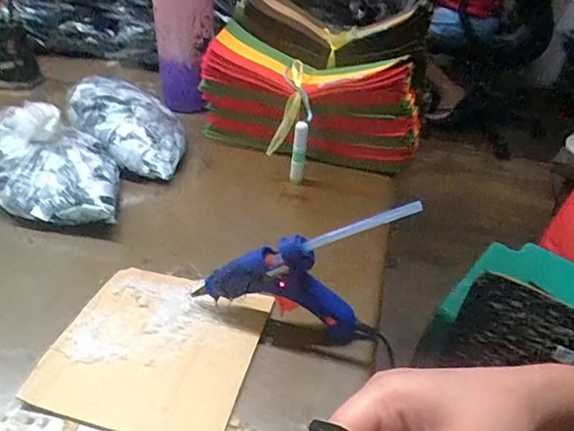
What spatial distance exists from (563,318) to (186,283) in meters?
0.51

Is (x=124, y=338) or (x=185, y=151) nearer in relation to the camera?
(x=124, y=338)

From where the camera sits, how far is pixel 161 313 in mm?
423

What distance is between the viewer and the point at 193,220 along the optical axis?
1.832ft

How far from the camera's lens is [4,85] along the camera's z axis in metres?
0.86

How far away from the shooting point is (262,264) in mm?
388

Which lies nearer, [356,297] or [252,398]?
[252,398]

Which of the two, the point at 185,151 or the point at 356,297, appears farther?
the point at 185,151

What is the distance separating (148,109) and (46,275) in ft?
0.93

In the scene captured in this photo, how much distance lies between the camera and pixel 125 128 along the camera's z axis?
62.1 cm

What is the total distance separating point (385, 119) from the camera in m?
0.61

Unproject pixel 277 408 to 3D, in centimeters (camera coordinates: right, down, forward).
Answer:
(-0.7, 14.8, 36.3)

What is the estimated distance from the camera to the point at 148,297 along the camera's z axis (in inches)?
17.31

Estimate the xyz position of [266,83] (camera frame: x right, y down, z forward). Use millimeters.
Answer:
(-27, -179, 642)

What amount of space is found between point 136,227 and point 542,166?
1.95 m

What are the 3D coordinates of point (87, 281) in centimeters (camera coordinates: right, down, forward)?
(-19.6, 6.5, 46.8)

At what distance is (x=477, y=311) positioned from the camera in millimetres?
736

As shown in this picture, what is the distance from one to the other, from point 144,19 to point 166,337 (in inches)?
28.05

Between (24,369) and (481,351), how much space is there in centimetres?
64.4

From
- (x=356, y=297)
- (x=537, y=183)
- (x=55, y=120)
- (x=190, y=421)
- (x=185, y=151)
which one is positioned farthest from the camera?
(x=537, y=183)

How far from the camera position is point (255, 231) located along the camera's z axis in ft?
1.82

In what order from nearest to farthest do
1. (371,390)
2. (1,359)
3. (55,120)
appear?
(371,390) → (1,359) → (55,120)

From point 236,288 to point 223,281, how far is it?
0.041ft
